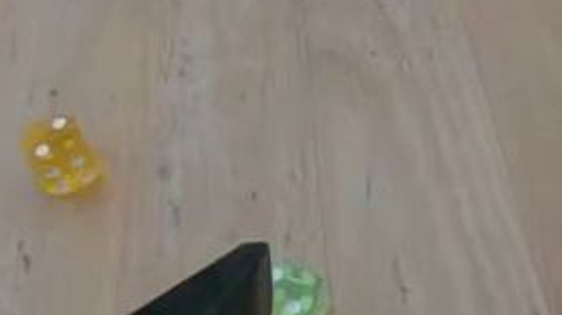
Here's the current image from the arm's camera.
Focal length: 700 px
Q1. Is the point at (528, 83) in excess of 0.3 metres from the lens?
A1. Nope

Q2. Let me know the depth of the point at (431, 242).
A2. Roughly 0.156 metres

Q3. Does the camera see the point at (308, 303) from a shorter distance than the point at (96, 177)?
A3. Yep

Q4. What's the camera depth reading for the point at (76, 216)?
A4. Roughly 0.171 metres

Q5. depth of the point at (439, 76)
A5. Roughly 0.187 metres

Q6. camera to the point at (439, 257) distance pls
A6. Roughly 0.154 metres

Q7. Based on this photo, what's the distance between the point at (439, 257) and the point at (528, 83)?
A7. Roughly 0.060 metres

